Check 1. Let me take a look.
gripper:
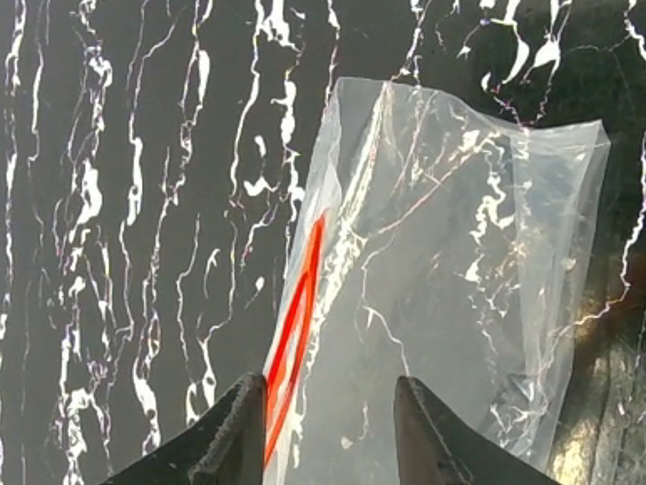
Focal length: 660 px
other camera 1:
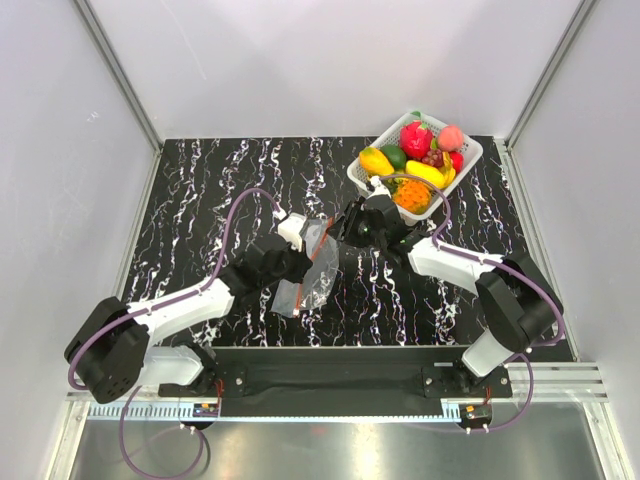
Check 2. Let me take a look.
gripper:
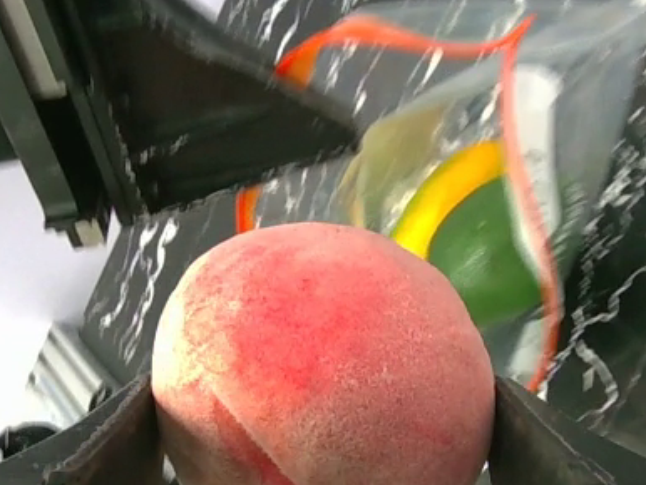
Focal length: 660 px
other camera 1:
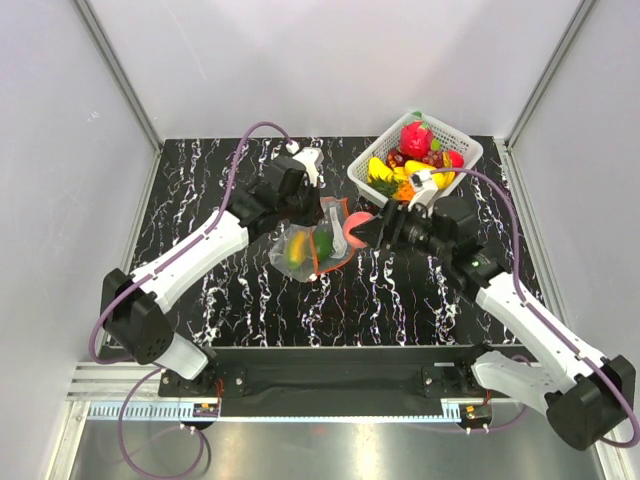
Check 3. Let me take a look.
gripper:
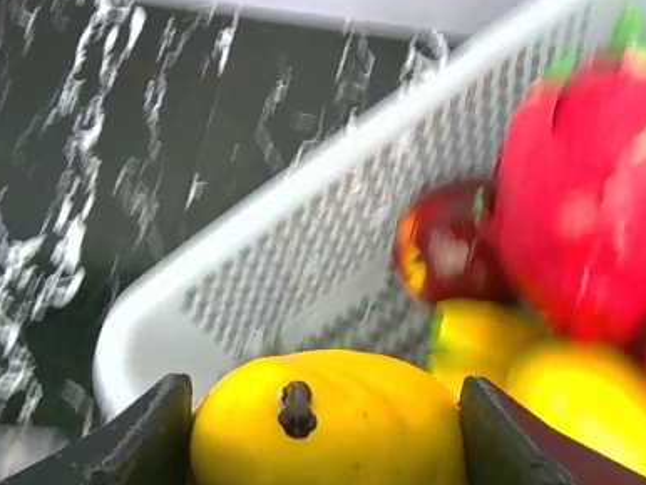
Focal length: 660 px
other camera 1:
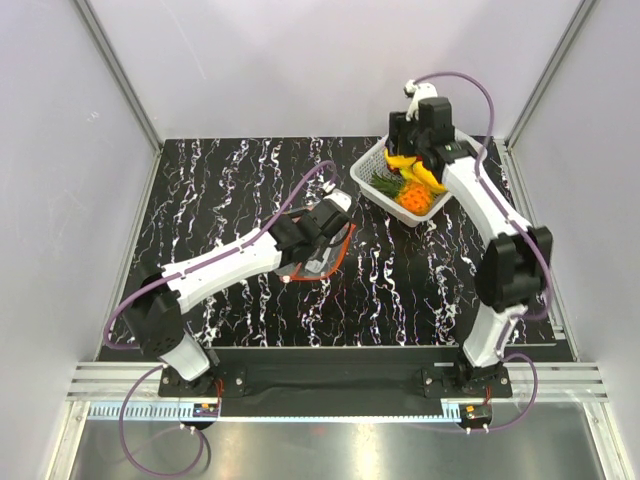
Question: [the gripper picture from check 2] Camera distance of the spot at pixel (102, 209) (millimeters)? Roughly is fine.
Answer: 206 mm.

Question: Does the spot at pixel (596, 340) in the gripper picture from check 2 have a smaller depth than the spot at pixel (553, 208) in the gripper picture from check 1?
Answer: No.

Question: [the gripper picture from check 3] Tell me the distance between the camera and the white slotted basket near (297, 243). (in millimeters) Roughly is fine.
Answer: 327 mm.

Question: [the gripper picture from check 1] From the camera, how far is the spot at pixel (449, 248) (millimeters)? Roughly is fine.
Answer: 262 mm.

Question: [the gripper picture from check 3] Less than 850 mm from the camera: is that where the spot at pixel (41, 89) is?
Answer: Yes.

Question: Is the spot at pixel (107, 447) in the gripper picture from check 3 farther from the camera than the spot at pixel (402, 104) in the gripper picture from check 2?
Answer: No.

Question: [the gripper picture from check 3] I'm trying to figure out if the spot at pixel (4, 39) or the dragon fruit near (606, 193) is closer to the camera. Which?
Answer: The dragon fruit near (606, 193).

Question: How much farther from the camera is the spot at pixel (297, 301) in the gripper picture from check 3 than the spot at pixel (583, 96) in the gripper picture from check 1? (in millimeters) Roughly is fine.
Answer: 137 mm.

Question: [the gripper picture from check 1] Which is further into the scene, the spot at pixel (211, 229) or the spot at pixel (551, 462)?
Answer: The spot at pixel (211, 229).

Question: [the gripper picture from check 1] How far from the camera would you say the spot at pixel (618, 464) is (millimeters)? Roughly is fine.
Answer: 208 mm.

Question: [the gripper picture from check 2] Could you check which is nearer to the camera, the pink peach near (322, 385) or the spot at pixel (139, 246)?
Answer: The pink peach near (322, 385).

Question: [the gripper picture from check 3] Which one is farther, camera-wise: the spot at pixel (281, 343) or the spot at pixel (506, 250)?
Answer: The spot at pixel (281, 343).

